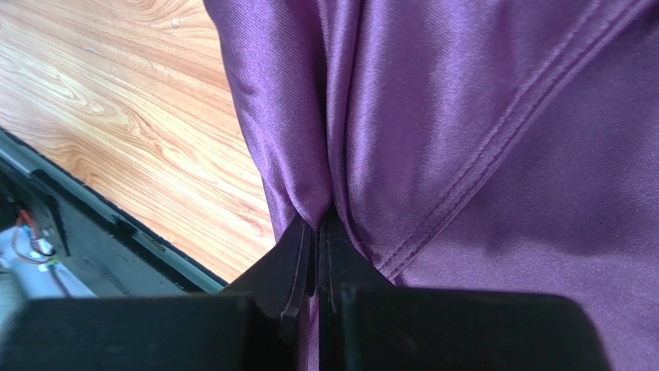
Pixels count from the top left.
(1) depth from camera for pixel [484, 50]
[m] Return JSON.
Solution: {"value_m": 0.100}
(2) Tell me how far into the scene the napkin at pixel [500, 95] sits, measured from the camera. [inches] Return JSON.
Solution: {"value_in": 4.1}
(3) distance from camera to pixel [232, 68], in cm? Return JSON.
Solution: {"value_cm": 13.5}
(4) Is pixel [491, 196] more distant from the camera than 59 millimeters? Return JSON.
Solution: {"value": true}
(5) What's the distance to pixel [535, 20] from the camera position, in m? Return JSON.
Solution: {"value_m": 0.092}
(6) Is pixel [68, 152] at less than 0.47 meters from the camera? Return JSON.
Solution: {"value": true}
